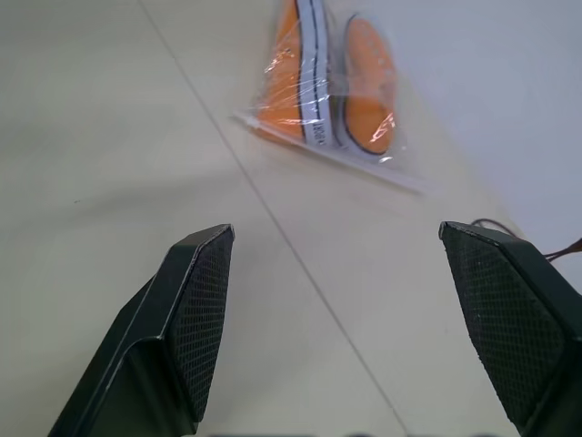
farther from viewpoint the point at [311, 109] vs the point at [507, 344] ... The point at [311, 109]
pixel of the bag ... [332, 86]
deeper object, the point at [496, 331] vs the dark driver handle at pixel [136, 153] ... Dark driver handle not visible
